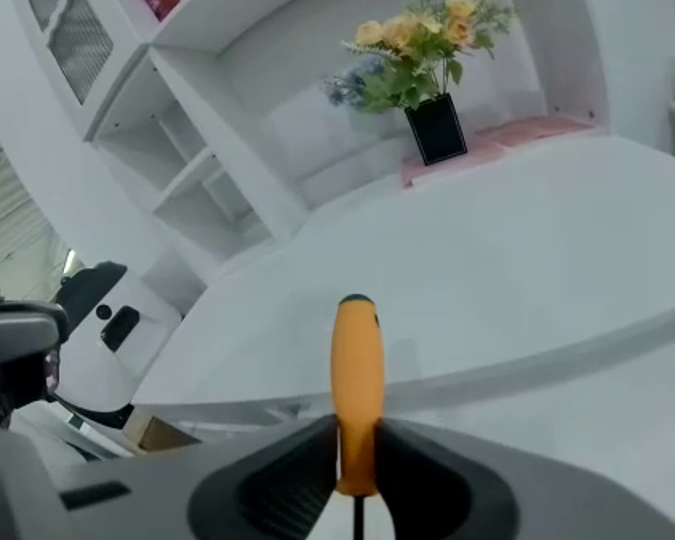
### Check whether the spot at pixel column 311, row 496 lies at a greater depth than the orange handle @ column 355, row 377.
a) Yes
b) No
b)

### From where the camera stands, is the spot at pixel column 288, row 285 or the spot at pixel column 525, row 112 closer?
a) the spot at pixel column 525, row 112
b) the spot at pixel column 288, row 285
b)

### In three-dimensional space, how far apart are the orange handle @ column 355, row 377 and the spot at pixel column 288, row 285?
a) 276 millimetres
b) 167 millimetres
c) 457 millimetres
a)

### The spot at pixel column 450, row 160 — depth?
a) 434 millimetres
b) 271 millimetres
a)

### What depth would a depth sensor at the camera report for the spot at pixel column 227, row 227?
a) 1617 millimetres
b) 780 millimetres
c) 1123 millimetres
b)

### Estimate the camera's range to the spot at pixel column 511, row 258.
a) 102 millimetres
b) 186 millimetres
b)

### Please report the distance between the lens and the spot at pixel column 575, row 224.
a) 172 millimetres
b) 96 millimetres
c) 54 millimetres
a)

